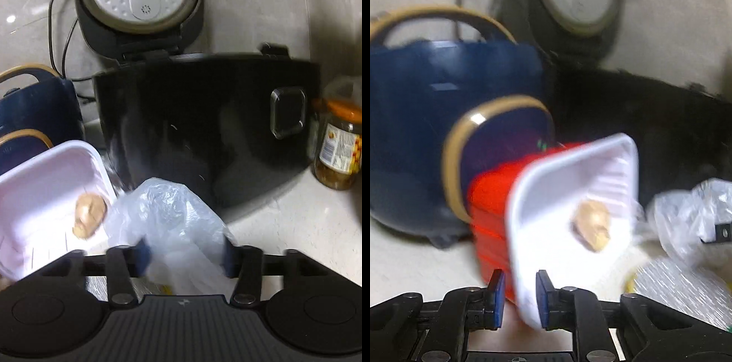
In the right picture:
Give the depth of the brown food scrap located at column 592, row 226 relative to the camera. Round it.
0.26 meters.

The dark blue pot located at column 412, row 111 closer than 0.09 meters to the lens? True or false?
False.

